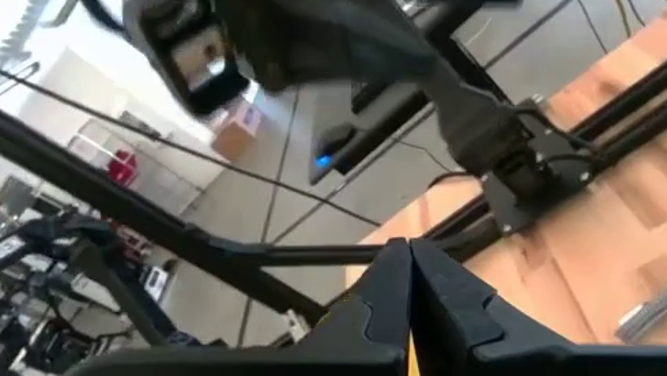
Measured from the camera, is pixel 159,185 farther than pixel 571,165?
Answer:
Yep.
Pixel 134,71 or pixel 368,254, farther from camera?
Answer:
Pixel 134,71.
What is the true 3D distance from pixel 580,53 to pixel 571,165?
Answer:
Around 68.7 inches.
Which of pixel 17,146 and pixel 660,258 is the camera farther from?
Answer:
Pixel 17,146.
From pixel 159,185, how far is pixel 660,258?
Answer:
Around 223.3 inches.
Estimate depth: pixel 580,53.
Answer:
Around 75.0 inches.
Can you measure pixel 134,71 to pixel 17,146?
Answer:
Around 196.0 inches.
